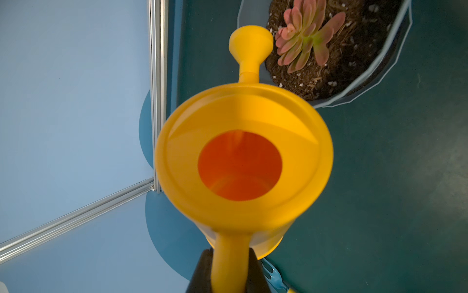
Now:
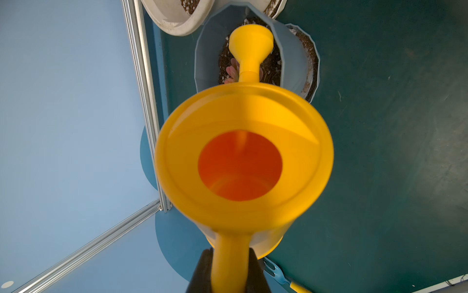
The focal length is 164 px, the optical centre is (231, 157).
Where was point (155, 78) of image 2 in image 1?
[169, 33]
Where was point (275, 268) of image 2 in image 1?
[273, 271]
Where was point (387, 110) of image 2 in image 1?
out of view
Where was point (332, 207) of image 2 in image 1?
[363, 218]
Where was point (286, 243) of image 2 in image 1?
[292, 248]
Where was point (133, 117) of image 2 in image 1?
[137, 78]
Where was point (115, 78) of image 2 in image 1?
[122, 21]
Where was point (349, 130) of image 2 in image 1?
[419, 129]
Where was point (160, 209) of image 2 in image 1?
[153, 189]
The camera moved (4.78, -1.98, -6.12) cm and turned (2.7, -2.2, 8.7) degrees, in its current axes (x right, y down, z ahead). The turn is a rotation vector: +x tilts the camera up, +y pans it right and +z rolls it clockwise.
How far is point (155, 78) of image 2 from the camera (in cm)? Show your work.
In image 1: (169, 33)
Lens distortion: small, but non-square pixels can throw off triangulation
Estimated depth ≈ 46.4 cm
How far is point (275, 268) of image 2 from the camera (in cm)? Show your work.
In image 1: (273, 271)
Lens distortion: small, but non-square pixels can throw off triangulation
Estimated depth ≈ 53.3 cm
